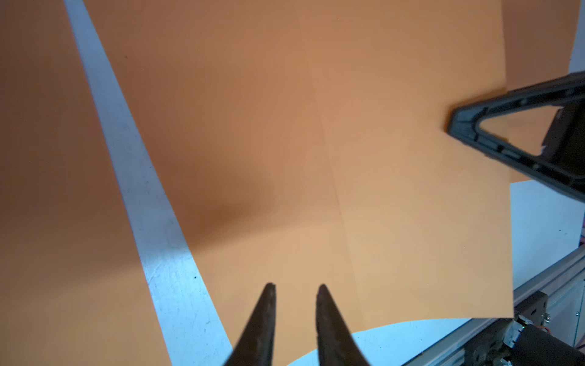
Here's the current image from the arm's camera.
To center the sheet seen at (316, 158) on the gripper's axis, what sideways and vertical motion is required?
0.6 inches right, 1.5 inches up
how far do the fingers have to go forward to get to the sheet seen at (316, 158)
2.6 inches
